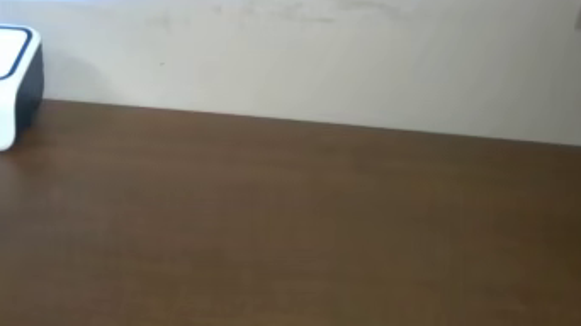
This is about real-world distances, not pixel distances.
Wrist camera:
Q: need distance the spot at pixel 580,325 to the spot at pixel 569,202
Round it.
A: 18 centimeters
Q: What's the z-distance of the spot at pixel 580,325 from the camera? Round it.
A: 40 centimeters
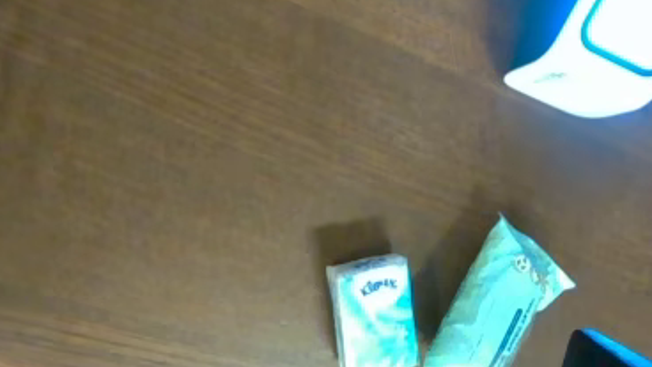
Q: need distance the spot at pixel 248,325 to the spot at pixel 252,282
Round it.
A: 3 centimeters
Q: What's the z-distance of the spot at pixel 98,181 from the camera? Round it.
A: 36 centimeters
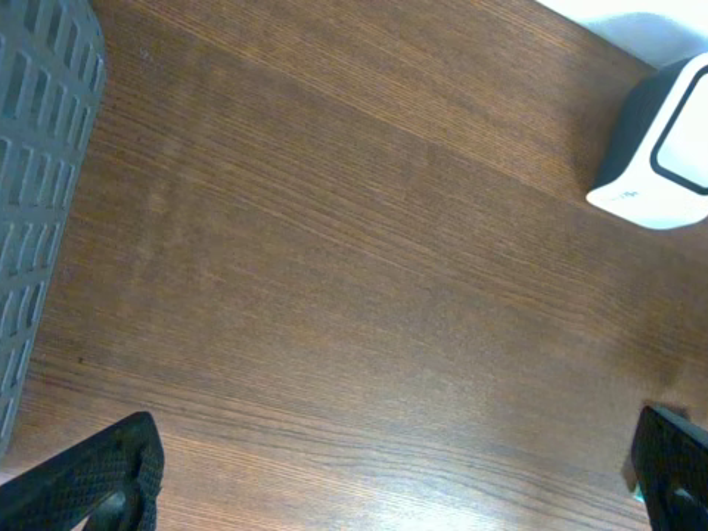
Q: need distance the spot at pixel 146,152 to the spot at pixel 637,247
Round it.
A: 42 centimeters
Q: What's the z-distance of the spot at pixel 146,152 from the camera? Round it.
A: 36 centimeters
